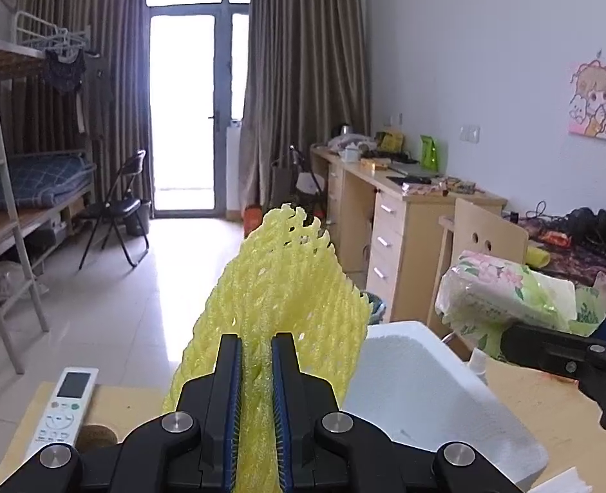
* **depth of the wooden table at [573, 425]:** 1.2 ft
* **the surface at [574, 67] to the white remote at [65, 406] straight line:** 5.9 ft
* **the white remote at [65, 406] depth (from camera):** 1.2 ft
* **closer one (the surface at [492, 139], the white foam box at [431, 406]):** the white foam box at [431, 406]
* **distance between the wooden table at [573, 425] and the white foam box at [431, 406]:** 1.0 ft
